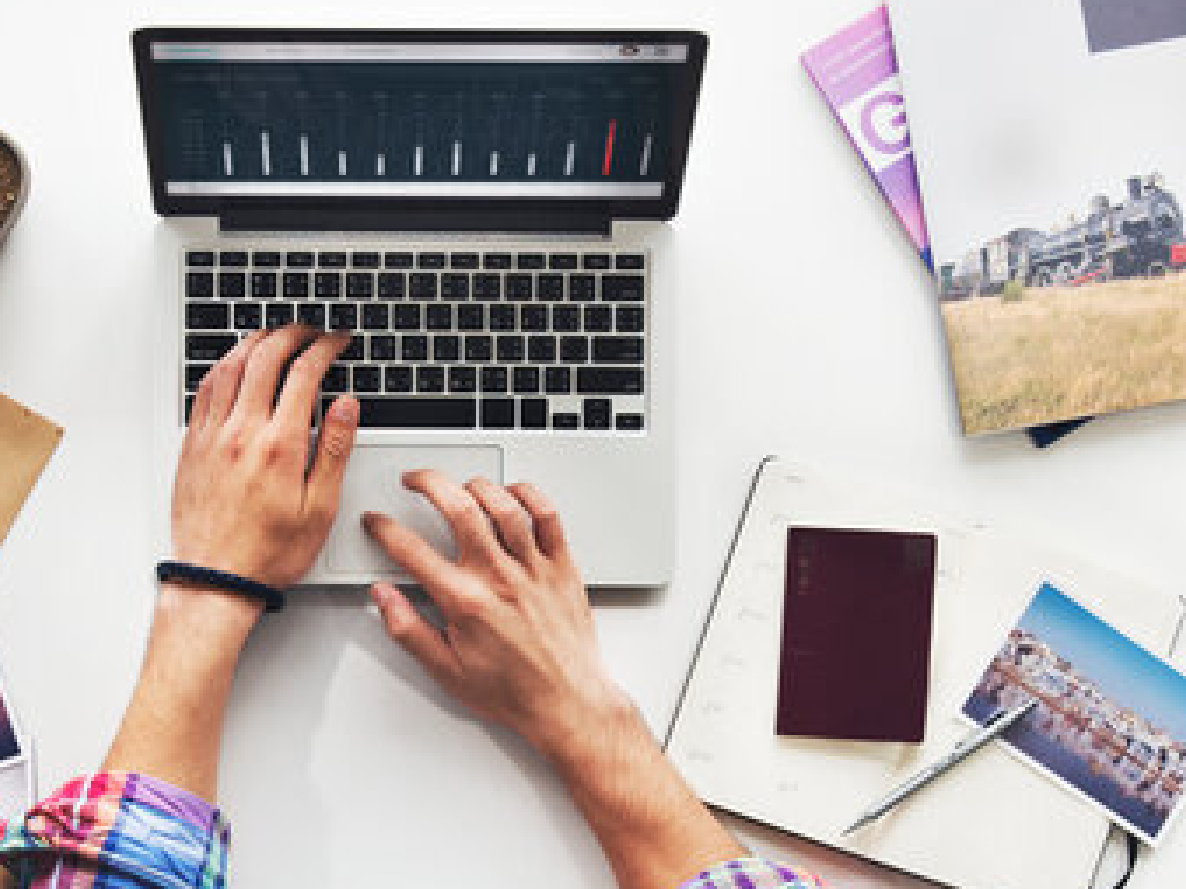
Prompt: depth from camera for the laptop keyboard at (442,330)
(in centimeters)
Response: 96 cm.

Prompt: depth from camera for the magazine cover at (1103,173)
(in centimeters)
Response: 99 cm.

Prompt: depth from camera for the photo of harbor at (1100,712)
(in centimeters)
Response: 99 cm.

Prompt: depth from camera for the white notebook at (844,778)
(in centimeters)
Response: 98 cm.

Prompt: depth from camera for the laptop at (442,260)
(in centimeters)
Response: 96 cm.

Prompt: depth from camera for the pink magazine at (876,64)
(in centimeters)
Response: 100 cm.

